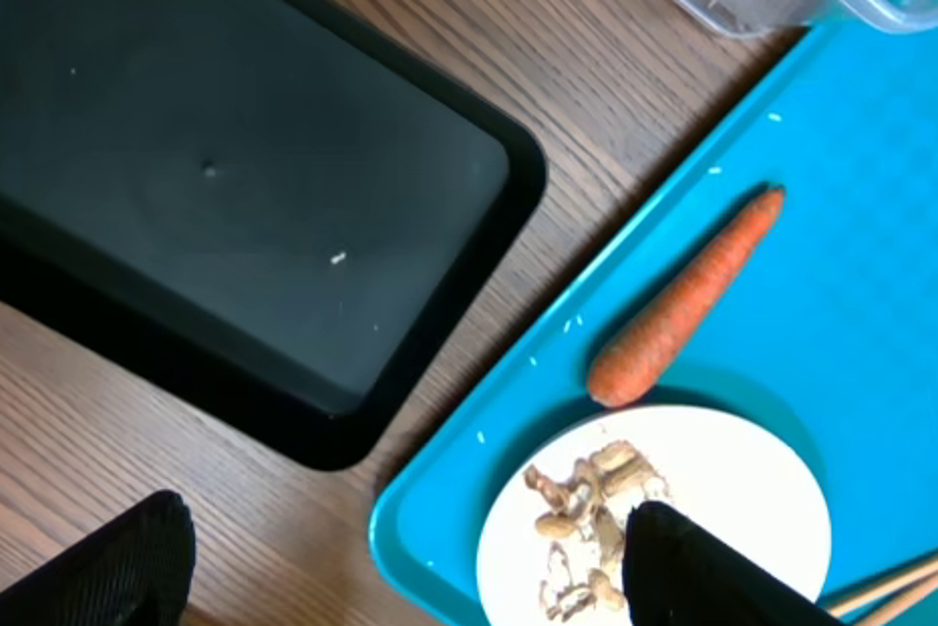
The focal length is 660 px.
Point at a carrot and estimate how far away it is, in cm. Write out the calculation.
Position in the image: (631, 365)
Edges: (597, 402), (783, 193)
Size in the image = √((783 - 597)² + (402 - 193)²) = 280 px
Actual size ≈ 12.9 cm
Distance from the camera = focal length × actual size / size in the image = 660 × 12.9 / 280 = 30.4 cm
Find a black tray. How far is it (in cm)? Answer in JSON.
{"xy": [137, 139], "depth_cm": 30.8}
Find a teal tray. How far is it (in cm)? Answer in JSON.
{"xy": [872, 345], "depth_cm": 33.2}
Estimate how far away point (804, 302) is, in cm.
32.6
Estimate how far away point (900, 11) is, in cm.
19.4
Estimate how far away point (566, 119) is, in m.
0.306
